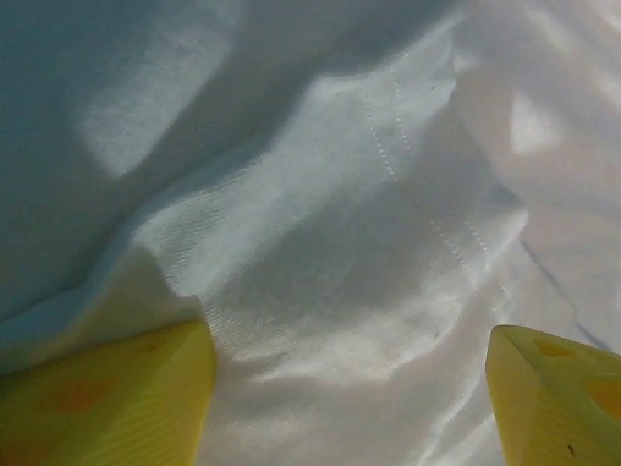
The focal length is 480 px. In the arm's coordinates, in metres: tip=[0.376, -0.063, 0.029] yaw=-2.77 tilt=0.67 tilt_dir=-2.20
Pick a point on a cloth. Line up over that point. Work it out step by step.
Cloth: at (220, 116)
Spot straight below the gripper: (310, 321)
Offset right in the image: about -0.017 m
Offset up in the image: about 0.045 m
Image right, in the arm's axes = (cos(yaw), sin(yaw)) = (cos(-2.77), sin(-2.77)) = (-0.932, -0.363)
Image up, in the arm's axes = (-sin(yaw), cos(yaw)) = (0.363, -0.932)
Move = offset right * image right + offset up * image up = -0.017 * (-0.932, -0.363) + 0.045 * (0.363, -0.932) = (0.032, -0.036) m
New position = tip + move = (0.376, -0.063) + (0.032, -0.036) = (0.408, -0.099) m
Length of the move = sqrt(0.032^2 + (-0.036)^2) = 0.048 m
Lined up already (within 0.02 m)? 0.048 >= 0.02, so no
